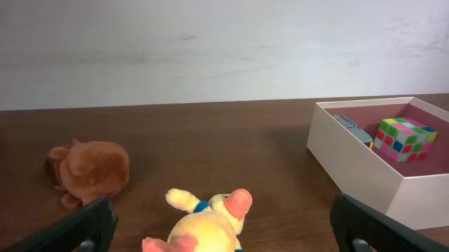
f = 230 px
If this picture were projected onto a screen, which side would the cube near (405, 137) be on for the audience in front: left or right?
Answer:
right
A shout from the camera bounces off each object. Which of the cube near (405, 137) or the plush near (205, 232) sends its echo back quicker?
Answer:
the plush
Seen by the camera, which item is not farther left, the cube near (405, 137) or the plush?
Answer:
the cube
